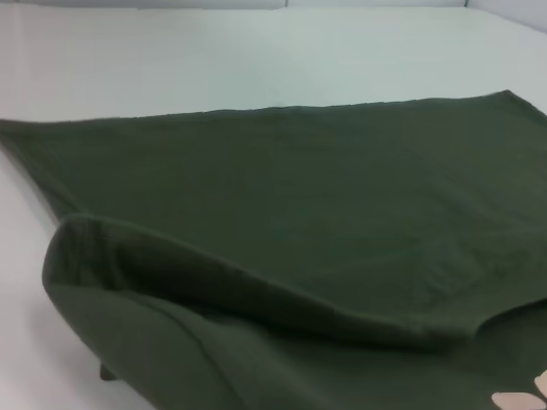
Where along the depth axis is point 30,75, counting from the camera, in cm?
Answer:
Somewhere near 58.4 cm.
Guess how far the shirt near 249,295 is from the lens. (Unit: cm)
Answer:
It's roughly 29.7 cm from the lens.
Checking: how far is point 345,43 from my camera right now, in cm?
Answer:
I'd estimate 82.2 cm.
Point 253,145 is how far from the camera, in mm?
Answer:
Around 506 mm.
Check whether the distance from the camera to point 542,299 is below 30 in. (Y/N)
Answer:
Y
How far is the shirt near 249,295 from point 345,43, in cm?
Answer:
Best guess: 59.3 cm.
